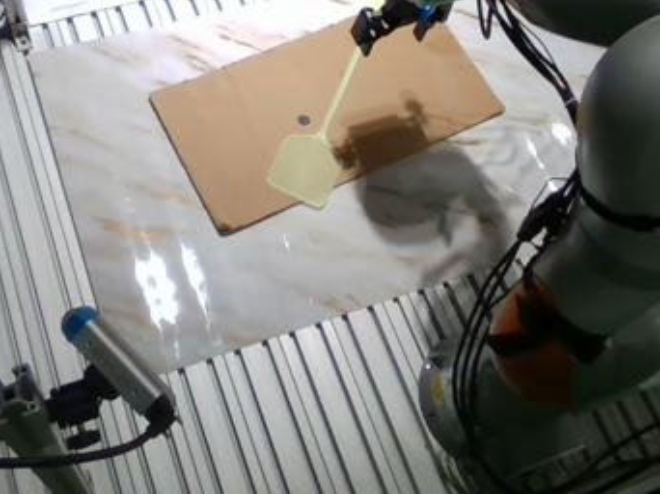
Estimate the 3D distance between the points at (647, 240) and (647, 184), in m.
0.09
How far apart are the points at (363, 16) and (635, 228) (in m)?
0.54
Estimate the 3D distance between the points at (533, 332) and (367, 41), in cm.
52.0
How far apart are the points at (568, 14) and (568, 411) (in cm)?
45.3
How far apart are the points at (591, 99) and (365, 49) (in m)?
0.59
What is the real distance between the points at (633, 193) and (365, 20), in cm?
55.0
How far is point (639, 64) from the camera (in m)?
0.72
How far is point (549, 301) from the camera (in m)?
0.93
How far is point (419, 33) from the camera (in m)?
1.34
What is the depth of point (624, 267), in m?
0.86
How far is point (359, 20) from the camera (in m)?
1.26
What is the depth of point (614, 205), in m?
0.81
